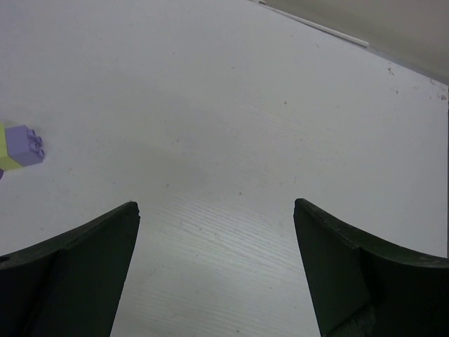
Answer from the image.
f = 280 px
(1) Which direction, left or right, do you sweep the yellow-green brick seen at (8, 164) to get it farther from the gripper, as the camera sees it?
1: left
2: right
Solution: 1
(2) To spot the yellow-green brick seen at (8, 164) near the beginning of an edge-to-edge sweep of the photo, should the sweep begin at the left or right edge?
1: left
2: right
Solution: 1
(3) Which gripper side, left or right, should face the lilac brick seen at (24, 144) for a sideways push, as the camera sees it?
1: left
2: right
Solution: 1
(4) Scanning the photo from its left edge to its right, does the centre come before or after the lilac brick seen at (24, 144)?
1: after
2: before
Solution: 1
